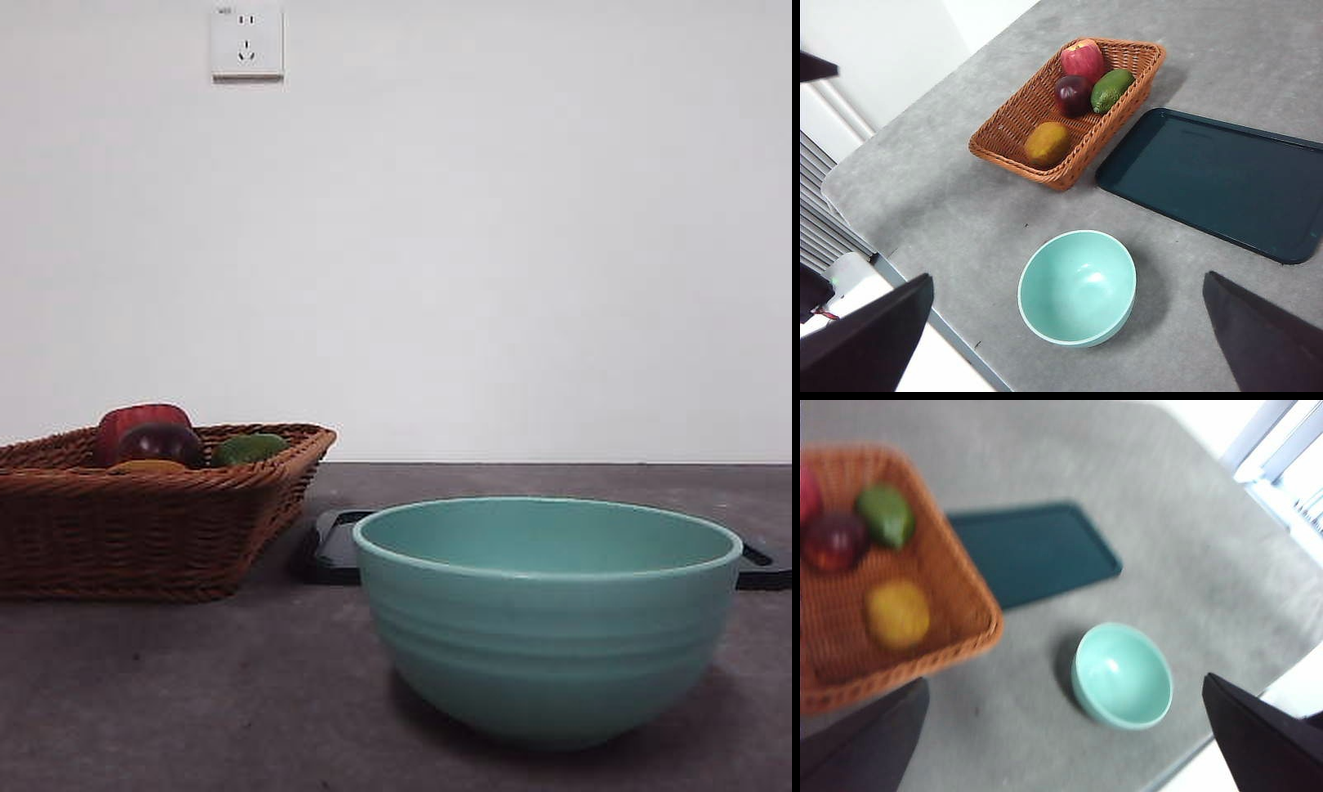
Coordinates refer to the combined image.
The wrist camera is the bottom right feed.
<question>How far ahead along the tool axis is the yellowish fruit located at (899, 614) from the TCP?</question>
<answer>Estimated 20.6 centimeters.</answer>
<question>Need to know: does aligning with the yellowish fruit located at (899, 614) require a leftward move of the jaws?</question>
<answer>yes</answer>
